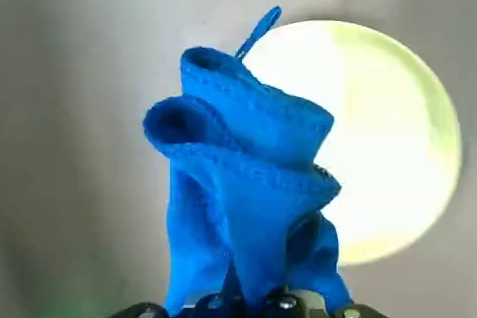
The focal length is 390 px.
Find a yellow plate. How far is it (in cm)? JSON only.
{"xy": [392, 153], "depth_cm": 27.2}
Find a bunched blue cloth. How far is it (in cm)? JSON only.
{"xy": [247, 183], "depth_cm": 11.8}
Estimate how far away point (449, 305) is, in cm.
30.8
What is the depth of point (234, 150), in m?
0.121
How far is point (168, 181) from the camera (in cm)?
32.9
